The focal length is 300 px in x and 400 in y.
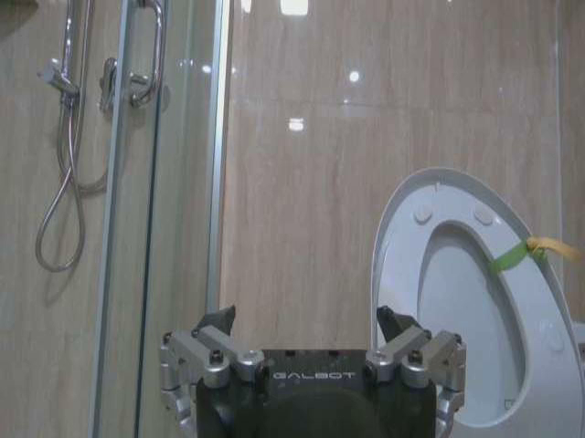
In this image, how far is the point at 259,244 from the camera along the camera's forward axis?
3.094 feet

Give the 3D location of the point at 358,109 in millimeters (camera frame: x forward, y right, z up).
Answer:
(953, 211, 276)

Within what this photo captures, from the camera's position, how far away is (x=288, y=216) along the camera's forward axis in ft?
3.100

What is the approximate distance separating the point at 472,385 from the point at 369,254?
393 millimetres

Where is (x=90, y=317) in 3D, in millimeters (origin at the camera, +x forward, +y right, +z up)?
(889, -608, -213)

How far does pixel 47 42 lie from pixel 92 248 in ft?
1.795

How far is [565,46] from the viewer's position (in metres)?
0.919

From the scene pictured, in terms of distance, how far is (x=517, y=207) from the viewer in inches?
36.28

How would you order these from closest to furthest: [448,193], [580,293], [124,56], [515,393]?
[124,56] < [515,393] < [448,193] < [580,293]

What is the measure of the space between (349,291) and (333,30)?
642 millimetres

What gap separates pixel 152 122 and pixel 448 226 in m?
0.639

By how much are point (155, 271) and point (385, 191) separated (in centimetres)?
67.7

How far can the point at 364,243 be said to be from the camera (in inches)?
36.66

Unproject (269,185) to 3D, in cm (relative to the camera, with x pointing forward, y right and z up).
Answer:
(95.3, -7.8, 9.0)

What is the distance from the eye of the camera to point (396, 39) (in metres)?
0.966

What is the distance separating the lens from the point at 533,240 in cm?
59.7

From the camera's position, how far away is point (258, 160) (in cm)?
95.9

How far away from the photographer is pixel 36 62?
978 mm

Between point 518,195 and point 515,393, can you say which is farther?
point 518,195

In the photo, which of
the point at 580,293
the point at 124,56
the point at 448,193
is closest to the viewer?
the point at 124,56

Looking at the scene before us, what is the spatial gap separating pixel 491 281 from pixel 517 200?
0.436 metres

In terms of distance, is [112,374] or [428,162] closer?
[112,374]
